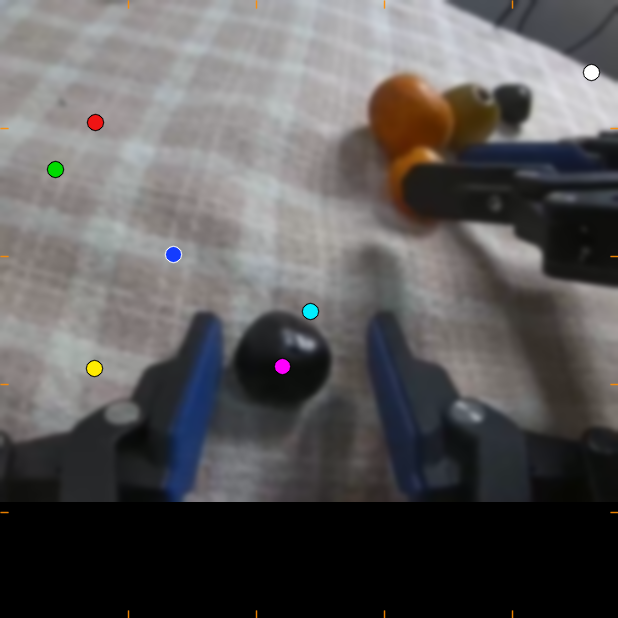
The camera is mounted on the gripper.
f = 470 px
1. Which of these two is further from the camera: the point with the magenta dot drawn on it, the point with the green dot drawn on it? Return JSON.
{"answer": "point with the green dot drawn on it"}
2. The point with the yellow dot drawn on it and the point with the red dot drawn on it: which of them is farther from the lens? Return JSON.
{"answer": "point with the red dot drawn on it"}
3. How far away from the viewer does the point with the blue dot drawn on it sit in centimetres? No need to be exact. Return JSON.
{"answer_cm": 14}
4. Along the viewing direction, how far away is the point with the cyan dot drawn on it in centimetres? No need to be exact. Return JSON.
{"answer_cm": 14}
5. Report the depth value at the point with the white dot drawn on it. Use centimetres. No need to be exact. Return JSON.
{"answer_cm": 36}
